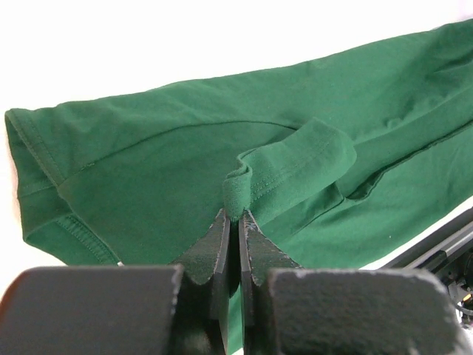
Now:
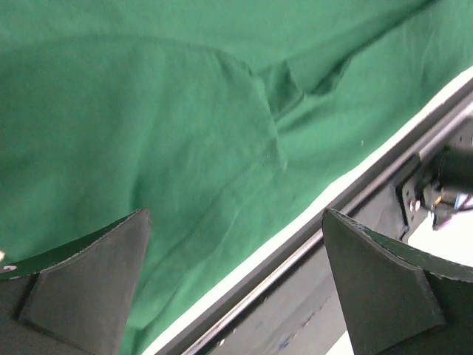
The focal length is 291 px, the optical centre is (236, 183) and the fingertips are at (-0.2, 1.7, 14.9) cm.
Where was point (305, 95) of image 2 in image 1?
[345, 199]
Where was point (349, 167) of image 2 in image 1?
[377, 256]
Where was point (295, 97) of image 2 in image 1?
[337, 200]
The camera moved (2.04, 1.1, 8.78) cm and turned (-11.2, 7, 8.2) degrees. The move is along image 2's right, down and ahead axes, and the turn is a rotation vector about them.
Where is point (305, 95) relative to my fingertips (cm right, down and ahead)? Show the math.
In image 1: (345, 199)
Lens distortion: small
Corrected for the turn = (345, 199) rotated by (11.2, -7, -8.2) degrees = (304, 129)
Disparity in y = 129 − 95 = 34 px
Pixels from centre = 129 − 183 = -54 px
Depth = (focal length × move down − pixels from centre × move ahead) ÷ disparity = (291 × 1.1 − (-54) × 8.78) ÷ 34 = (320.1 − (-474.12)) ÷ 34 = 794.22 ÷ 34 = 23.4 cm
Right of the camera = (x − centre x) × depth ÷ focal length = (305 − 236) × 23.4 ÷ 291 = 5.5 cm
Down from the camera = (y − centre y) × depth ÷ focal length = (95 − 183) × 23.4 ÷ 291 = -7.1 cm
Offset = (right, down, depth) − fingertips = (5.5, -7.1, 23.4) − (-0.2, 1.7, 14.9) = (5.7, -8.8, 8.5) cm
If I closed now, would that point be between the fingertips? no
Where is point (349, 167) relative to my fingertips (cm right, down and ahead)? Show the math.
In image 1: (377, 256)
Lens distortion: small, but the point shifts too little to triangulate reliably
Estimated depth ≈ 29.2 cm
Right of the camera = (x − centre x) × depth ÷ focal length = (349 − 236) × 29.2 ÷ 291 = 11.3 cm
Down from the camera = (y − centre y) × depth ÷ focal length = (167 − 183) × 29.2 ÷ 291 = -1.6 cm
Offset = (right, down, depth) − fingertips = (11.3, -1.6, 29.2) − (-0.2, 1.7, 14.9) = (11.5, -3.3, 14.3) cm
If I closed now, would that point be between the fingertips? no
